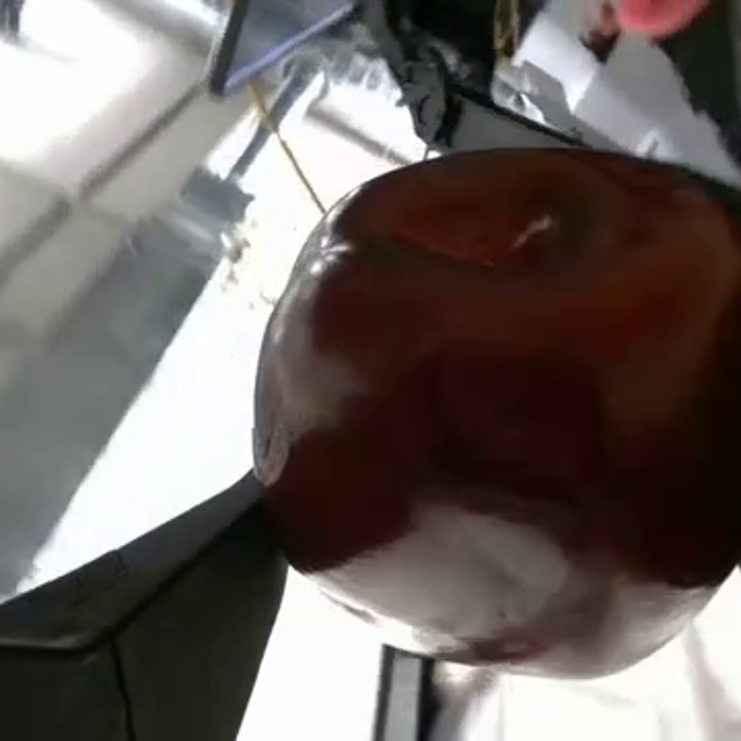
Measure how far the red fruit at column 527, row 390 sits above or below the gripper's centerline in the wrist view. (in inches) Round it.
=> up: 1
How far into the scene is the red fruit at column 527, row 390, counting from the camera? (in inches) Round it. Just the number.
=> 3
